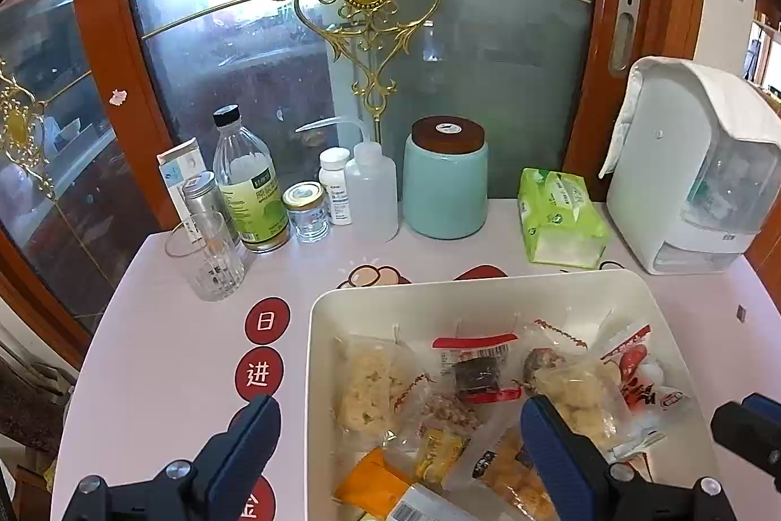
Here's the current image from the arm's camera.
In normalised coordinates running from -1 at the right edge to +1 at the left edge, is the green tissue pack's horizontal coordinate negative or positive? -> negative
If the teal canister were moved to the other side of the green-labelled bottle near <248, 188>, which way would it travel in the picture, left or right? -> left
Scanning sideways across the image, starting from which edge, left or right, would the green-labelled bottle near <248, 188> turn up later? -> right
Which way should the wrist camera pan, right or left, to bring the green tissue pack to the middle of the image? -> right
